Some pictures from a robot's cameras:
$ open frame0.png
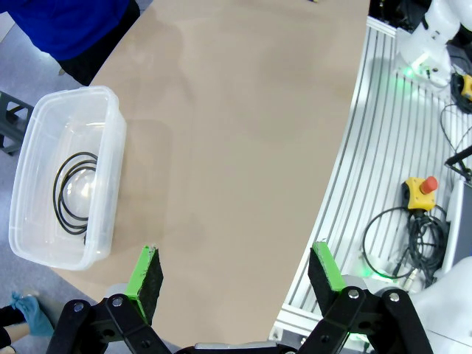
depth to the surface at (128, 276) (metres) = 0.467
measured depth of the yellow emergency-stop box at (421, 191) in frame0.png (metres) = 0.564
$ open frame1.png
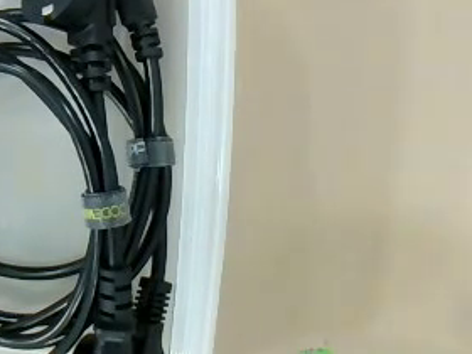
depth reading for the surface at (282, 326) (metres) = 0.304
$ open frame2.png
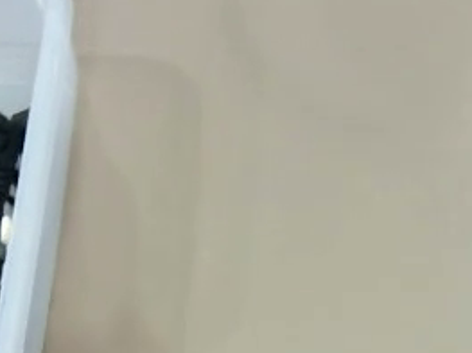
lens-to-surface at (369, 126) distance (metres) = 0.488
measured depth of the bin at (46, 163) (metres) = 0.388
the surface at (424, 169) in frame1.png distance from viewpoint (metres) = 0.291
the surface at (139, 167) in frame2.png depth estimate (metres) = 0.487
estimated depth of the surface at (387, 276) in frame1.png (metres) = 0.300
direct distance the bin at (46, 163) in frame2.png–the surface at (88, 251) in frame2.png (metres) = 0.103
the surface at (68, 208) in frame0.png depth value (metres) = 0.490
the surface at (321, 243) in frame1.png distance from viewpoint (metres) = 0.296
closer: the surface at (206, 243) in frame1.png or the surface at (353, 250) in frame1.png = surface at (206, 243) in frame1.png
